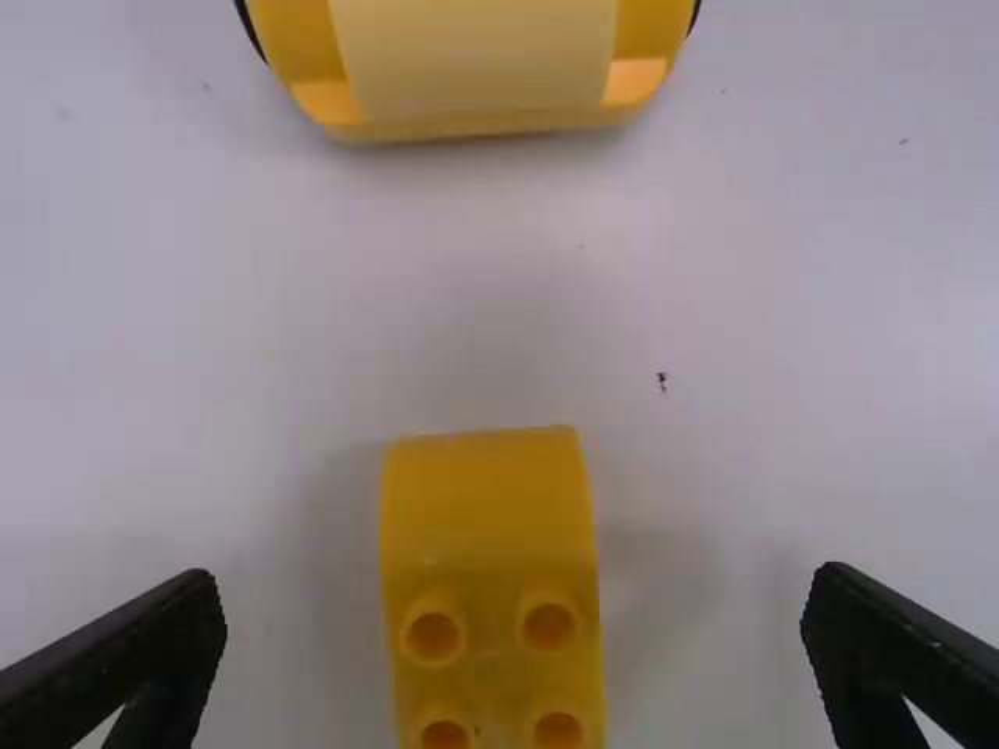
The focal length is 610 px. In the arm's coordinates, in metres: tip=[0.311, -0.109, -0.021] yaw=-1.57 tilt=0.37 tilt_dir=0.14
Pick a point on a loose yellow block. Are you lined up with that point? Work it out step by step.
Loose yellow block: pixel (490, 560)
Where the gripper would land: (516, 601)
Gap right in the picture ≈ -0.003 m
Gap up in the picture ≈ 0.011 m
Picture right, in the arm's axes = (cos(yaw), sin(yaw)) = (cos(-1.57), sin(-1.57)) = (0.001, -1.000)
Picture up, in the arm's axes = (-sin(yaw), cos(yaw)) = (1.000, 0.001)
Move = gap right × picture right + gap up × picture up = -0.003 × (0.001, -1.000) + 0.011 × (1.000, 0.001) = (0.011, 0.003) m
Goal = tip + move = (0.311, -0.109) + (0.011, 0.003) = (0.322, -0.106) m
Length of the move = √(0.011² + 0.003²) = 0.011 m
Lined up (within 0.02 m)? 0.011 < 0.02, so yes
